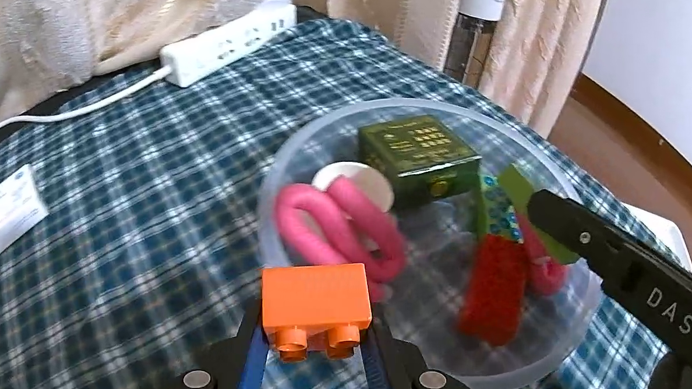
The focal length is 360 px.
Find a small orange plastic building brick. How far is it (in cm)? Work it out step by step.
Position in the image: (312, 307)
Edges: (262, 315), (370, 310)
Span in the image = sqrt((370 - 262)**2 + (315 - 310)**2) = 108 px
Actual span ~ 3.1 cm
Depth = focal length * actual span / span in the image = 360 * 3.1 / 108 = 10.3 cm
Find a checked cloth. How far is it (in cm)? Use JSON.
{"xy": [137, 271], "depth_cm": 20.8}
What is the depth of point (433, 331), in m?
0.187
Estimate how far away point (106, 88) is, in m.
0.352
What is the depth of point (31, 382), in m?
0.153
